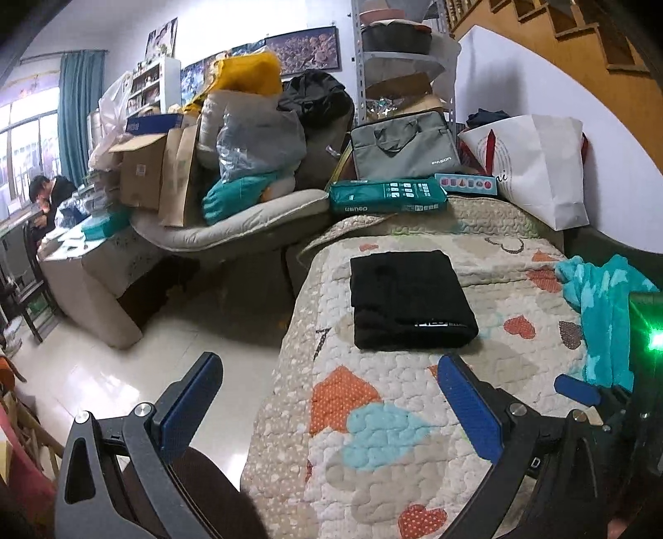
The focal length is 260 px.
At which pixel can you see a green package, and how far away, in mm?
(388, 197), 647 mm

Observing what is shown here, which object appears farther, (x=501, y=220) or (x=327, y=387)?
(x=501, y=220)

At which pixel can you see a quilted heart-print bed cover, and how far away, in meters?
(373, 415), 0.257 meters

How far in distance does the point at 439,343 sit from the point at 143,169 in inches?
40.22

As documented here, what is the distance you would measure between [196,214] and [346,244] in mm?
492

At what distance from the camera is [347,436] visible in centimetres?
23.7

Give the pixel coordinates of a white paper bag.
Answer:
(539,166)

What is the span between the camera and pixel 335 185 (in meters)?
0.740

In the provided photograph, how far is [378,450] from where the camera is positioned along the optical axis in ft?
0.713

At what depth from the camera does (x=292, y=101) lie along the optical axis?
3.216ft

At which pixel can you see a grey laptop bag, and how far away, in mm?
(404, 145), 806 mm

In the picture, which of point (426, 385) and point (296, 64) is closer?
point (426, 385)

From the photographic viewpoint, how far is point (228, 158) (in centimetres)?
64.8

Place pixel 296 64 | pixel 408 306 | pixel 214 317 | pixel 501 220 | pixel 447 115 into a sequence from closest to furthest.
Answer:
pixel 408 306 < pixel 501 220 < pixel 447 115 < pixel 214 317 < pixel 296 64

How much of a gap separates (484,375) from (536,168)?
603mm

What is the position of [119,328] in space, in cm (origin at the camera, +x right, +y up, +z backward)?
(-87.9, -20.7, -77.4)

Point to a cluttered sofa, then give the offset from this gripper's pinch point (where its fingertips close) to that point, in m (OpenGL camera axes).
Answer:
(207, 166), offset (-0.445, 0.443, -0.652)

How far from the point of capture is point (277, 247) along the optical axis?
0.685 meters

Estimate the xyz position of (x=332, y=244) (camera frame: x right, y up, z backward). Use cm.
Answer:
(0.6, 8.9, -64.4)

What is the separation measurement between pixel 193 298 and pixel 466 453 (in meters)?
1.222

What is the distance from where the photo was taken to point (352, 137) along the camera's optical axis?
87.9 cm

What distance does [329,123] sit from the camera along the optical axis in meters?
1.007
